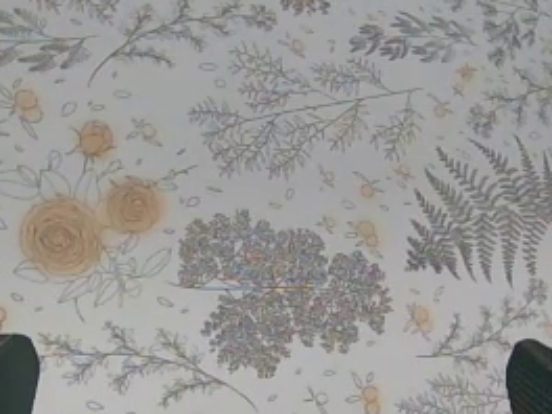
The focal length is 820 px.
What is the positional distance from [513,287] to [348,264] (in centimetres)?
12.5

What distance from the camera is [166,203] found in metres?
0.426

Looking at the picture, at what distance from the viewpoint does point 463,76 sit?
558mm

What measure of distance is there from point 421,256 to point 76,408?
22.7 cm

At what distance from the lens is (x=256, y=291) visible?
17.13 inches

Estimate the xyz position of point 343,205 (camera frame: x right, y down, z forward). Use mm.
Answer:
(39, 0, 479)

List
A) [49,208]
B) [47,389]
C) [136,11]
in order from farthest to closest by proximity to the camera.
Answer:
1. [136,11]
2. [49,208]
3. [47,389]

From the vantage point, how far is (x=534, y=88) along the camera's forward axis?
59.0 centimetres

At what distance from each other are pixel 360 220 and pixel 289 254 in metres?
0.055

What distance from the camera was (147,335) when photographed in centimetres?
39.9

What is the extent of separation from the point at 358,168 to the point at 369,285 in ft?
0.234

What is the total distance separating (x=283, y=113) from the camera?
18.83 inches

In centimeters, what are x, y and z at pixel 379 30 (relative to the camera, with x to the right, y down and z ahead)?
(6.6, -11.3, 53.4)

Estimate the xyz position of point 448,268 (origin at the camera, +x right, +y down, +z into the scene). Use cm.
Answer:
(10.6, 3.8, 50.3)

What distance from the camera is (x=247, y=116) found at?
1.530 feet

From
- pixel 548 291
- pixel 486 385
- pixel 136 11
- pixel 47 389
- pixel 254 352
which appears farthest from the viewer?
pixel 548 291

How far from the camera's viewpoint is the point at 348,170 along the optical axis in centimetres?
48.8

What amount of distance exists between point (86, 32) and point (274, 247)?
0.496ft

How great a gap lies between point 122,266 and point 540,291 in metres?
0.281

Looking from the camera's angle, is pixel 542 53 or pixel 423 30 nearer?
pixel 423 30

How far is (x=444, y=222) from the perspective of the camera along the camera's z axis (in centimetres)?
51.2

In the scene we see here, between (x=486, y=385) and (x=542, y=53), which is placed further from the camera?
(x=542, y=53)

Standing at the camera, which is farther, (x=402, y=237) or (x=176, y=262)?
(x=402, y=237)
